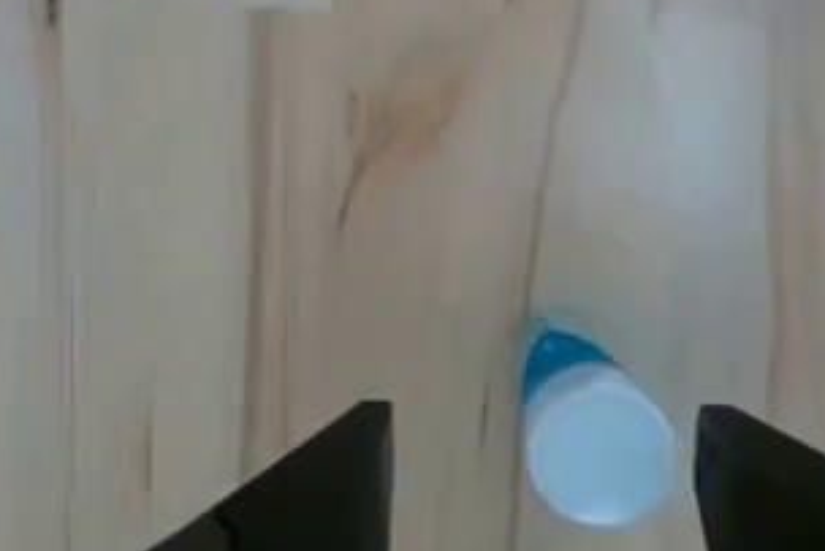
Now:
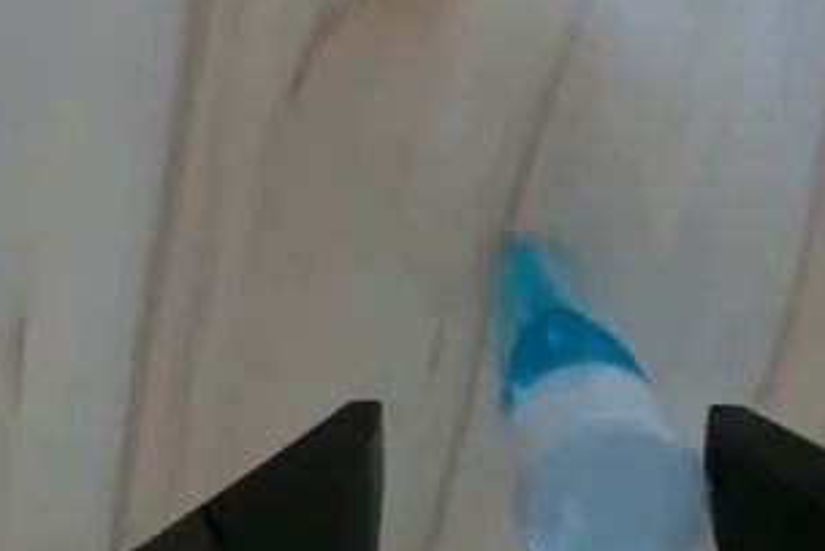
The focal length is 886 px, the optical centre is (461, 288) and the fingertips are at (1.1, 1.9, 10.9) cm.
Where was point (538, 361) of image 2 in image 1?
[541, 368]
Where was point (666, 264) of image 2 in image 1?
[663, 317]
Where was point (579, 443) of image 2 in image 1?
[571, 413]
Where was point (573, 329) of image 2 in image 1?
[570, 343]
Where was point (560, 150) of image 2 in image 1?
[558, 238]
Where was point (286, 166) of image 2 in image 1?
[342, 284]
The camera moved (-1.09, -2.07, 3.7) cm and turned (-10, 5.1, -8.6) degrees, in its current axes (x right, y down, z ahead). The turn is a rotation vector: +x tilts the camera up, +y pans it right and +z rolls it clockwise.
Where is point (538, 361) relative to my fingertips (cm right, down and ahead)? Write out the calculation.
Same point in image 1: (541, 368)
Lens distortion: small
With the camera's turn undone = (541, 368) rotated by (10, -5.1, 8.6) degrees = (461, 219)
Shift in y = 219 - 361 = -142 px
Pixels from centre = 219 - 288 = -69 px
Depth = (focal length * move down - pixels from centre * move ahead) / shift = (886 * (-2.07) - (-69) * 3.7) / (-142) = (-1834.02 - (-255.3)) / (-142) = -1578.72 / (-142) = 11.1 cm
Right of the camera = (x - centre x) * depth / focal length = (538 - 461) * 11.1 / 886 = 1.0 cm
Down from the camera = (y - centre y) * depth / focal length = (361 - 288) * 11.1 / 886 = 0.9 cm
Offset = (right, down, depth) - fingertips = (1.0, 0.9, 11.1) - (1.1, 1.9, 10.9) = (-0.1, -1.0, 0.2) cm
Would the fingertips close on that exact spot? maybe
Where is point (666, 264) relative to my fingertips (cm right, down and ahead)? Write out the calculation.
Same point in image 1: (663, 317)
Lens distortion: small
With the camera's turn undone = (663, 317) rotated by (10, -5.1, 8.6) degrees = (588, 187)
Shift in x = 588 - 666 = -78 px
Pixels from centre = 588 - 461 = 127 px
Depth = (focal length * move right - pixels from centre * move ahead) / shift = (886 * (-1.09) - 127 * 3.7) / (-78) = (-965.74 - 469.9) / (-78) = -1435.64 / (-78) = 18.4 cm
Right of the camera = (x - centre x) * depth / focal length = (666 - 461) * 18.4 / 886 = 4.3 cm
Down from the camera = (y - centre y) * depth / focal length = (264 - 288) * 18.4 / 886 = -0.5 cm
Offset = (right, down, depth) - fingertips = (4.3, -0.5, 18.4) - (1.1, 1.9, 10.9) = (3.2, -2.4, 7.5) cm
Would the fingertips close on that exact spot? no
